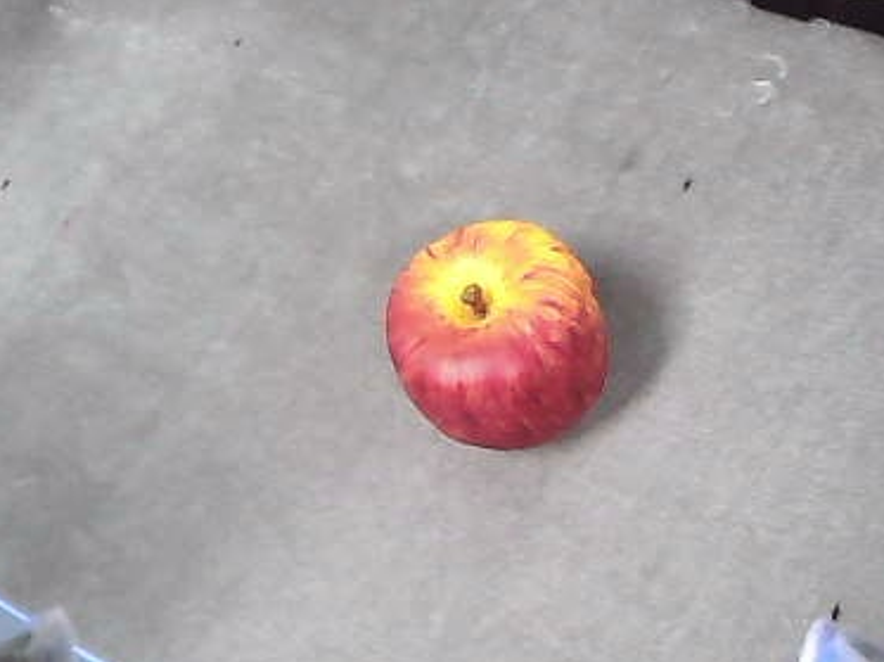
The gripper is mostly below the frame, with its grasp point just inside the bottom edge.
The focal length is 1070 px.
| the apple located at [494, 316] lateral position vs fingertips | right 1.5 cm |
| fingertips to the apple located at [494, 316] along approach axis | 20.4 cm |
